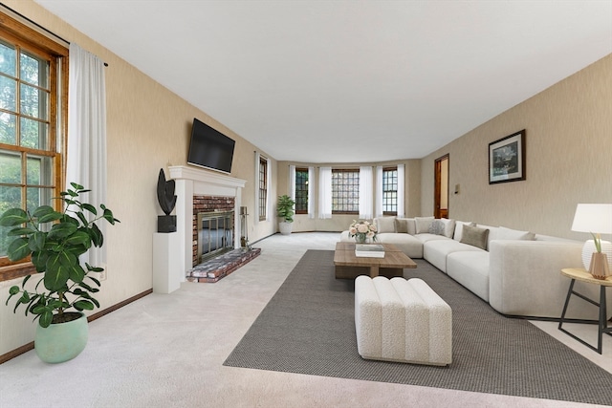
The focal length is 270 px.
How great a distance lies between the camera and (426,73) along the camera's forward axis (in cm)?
308

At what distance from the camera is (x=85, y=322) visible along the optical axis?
200 centimetres

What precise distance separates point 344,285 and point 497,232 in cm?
239

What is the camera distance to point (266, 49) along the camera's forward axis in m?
2.62

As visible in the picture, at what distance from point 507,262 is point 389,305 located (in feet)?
5.13

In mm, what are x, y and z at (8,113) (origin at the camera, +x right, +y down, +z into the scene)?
(-2208, -673, 2027)

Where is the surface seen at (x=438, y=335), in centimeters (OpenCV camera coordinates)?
(87, 87, 181)

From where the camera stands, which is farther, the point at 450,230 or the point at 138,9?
the point at 450,230

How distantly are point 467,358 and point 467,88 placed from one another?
10.4ft

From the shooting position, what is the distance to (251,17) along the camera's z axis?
217cm

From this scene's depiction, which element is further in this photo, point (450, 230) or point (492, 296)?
point (450, 230)

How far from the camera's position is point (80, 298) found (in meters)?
2.50

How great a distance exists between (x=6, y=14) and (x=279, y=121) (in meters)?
3.52

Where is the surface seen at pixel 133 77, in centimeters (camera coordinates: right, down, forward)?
(-193, -141, 305)

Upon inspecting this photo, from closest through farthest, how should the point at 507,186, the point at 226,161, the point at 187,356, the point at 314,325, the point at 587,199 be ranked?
the point at 187,356
the point at 314,325
the point at 587,199
the point at 507,186
the point at 226,161

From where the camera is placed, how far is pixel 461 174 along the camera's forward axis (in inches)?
235

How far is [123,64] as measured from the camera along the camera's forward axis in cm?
292

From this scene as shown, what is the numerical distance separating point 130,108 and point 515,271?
4.31 m

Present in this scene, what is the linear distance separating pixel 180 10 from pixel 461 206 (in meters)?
6.01

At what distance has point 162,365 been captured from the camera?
1850mm

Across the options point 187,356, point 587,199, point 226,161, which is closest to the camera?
point 187,356

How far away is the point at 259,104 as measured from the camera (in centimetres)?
414

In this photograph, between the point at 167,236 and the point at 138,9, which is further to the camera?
the point at 167,236
